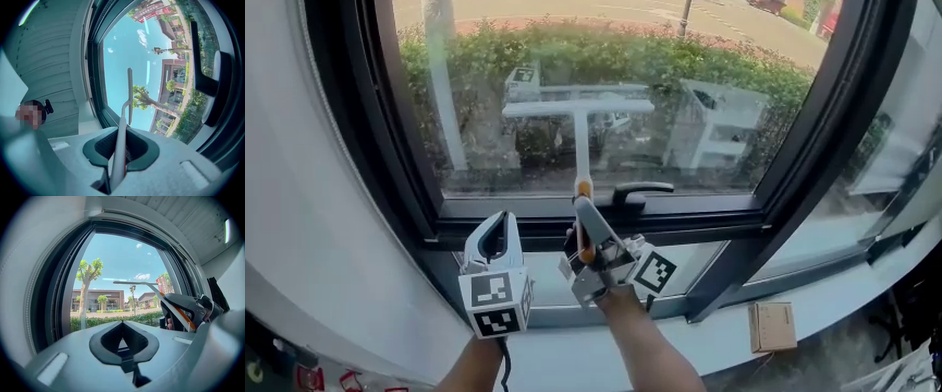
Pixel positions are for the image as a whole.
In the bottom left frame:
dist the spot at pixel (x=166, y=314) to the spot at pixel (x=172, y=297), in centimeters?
4.2 centimeters
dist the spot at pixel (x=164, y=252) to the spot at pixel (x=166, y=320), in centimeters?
74.6 centimeters
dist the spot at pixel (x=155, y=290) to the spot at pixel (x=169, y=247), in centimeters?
70.6 centimeters
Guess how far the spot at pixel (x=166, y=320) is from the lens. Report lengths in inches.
4.6 inches
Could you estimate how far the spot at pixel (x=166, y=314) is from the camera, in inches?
4.6 inches
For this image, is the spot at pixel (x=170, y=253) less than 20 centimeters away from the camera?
no
